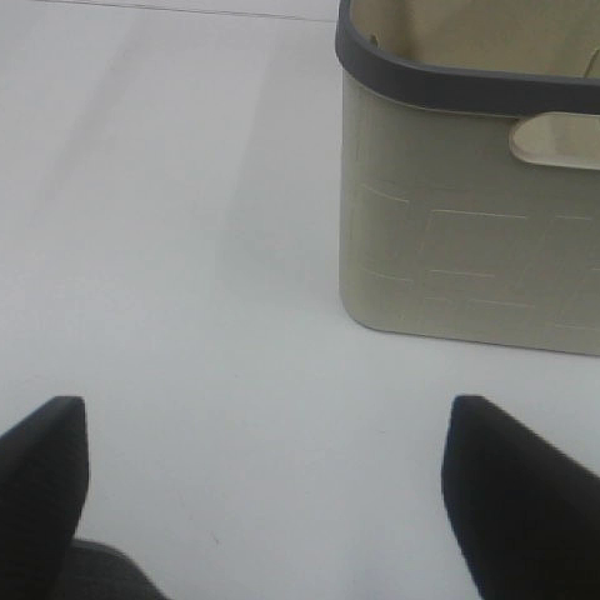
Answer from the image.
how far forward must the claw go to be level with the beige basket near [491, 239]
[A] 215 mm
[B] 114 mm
A
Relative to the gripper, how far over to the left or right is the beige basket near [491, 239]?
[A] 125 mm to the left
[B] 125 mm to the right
B
